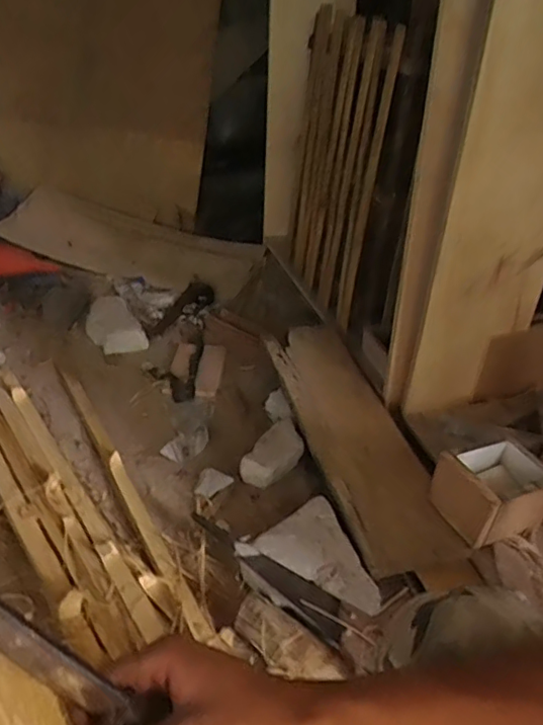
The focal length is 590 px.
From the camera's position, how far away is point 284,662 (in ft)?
2.736

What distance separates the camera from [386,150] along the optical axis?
116.5 centimetres

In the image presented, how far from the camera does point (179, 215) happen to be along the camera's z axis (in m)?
1.959

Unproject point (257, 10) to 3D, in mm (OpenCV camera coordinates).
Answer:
(-38, -954, 1568)

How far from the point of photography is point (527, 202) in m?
0.912

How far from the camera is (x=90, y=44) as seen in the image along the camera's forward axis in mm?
1913

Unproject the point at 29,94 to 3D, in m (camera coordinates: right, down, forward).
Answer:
(-0.819, -0.906, 1.947)

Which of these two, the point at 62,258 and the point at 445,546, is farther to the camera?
the point at 62,258

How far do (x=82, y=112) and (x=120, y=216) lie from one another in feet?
1.185

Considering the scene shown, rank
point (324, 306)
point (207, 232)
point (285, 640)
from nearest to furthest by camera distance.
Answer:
point (285, 640)
point (324, 306)
point (207, 232)

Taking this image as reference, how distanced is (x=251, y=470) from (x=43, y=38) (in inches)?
65.22

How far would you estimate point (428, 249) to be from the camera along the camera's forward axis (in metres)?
1.052

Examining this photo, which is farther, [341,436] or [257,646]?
[341,436]

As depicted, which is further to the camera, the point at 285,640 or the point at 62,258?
the point at 62,258

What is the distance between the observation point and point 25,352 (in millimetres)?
1482

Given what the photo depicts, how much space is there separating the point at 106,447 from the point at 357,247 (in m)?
0.709

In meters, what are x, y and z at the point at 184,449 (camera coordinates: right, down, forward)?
(-0.177, 0.176, 1.201)

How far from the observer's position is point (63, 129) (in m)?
1.977

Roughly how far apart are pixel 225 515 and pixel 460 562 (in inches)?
16.06

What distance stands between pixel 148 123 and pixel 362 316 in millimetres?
1195

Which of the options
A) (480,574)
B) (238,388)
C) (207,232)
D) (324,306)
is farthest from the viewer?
(207,232)

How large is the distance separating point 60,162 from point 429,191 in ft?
4.865

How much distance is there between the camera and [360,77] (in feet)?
4.026
